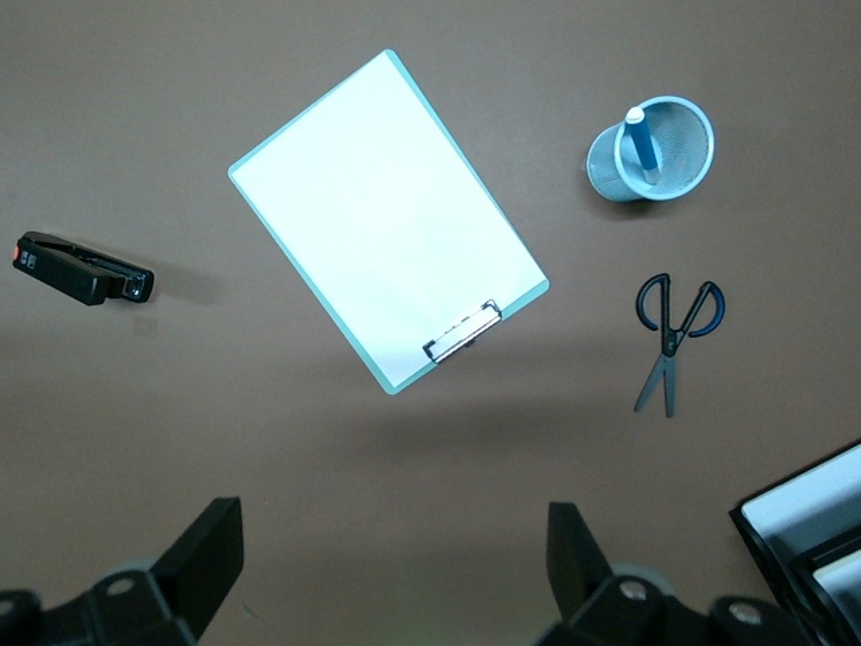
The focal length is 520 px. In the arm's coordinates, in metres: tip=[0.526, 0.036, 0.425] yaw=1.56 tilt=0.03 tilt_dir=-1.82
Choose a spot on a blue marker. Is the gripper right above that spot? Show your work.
Blue marker: pixel (645, 147)
Where the gripper would land: (430, 337)
Gap right in the picture ≈ 0.206 m
Gap up in the picture ≈ 0.187 m
Picture right, in the arm's axes = (cos(yaw), sin(yaw)) = (cos(1.56), sin(1.56)) = (0.011, 1.000)
Picture up, in the arm's axes = (-sin(yaw), cos(yaw)) = (-1.000, 0.011)
Move = gap right × picture right + gap up × picture up = 0.206 × (0.011, 1.000) + 0.187 × (-1.000, 0.011) = (-0.185, 0.208) m
Goal = tip + move = (0.526, 0.036) + (-0.185, 0.208) = (0.341, 0.244) m
Distance to move = √((-0.185)² + 0.208²) = 0.278 m
Lined up (within 0.02 m)? 0.278 ≥ 0.02, so no
